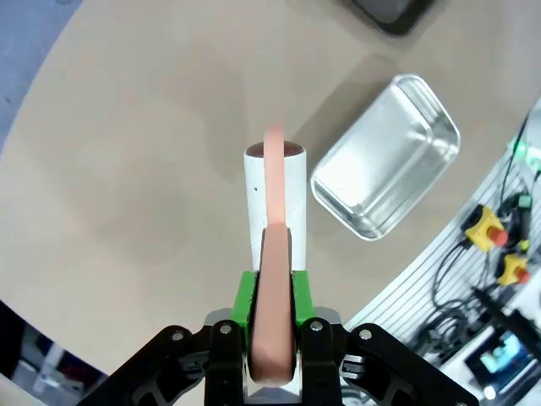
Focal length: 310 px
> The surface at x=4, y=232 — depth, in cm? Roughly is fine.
36
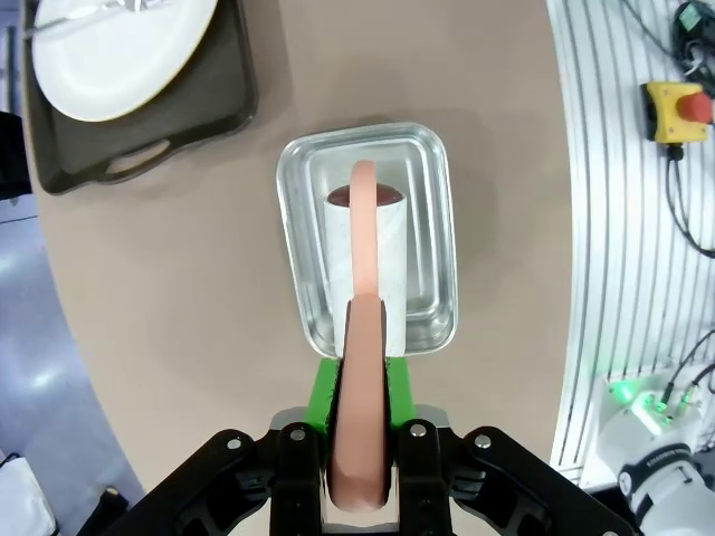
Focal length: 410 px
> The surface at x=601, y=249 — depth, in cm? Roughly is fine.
48
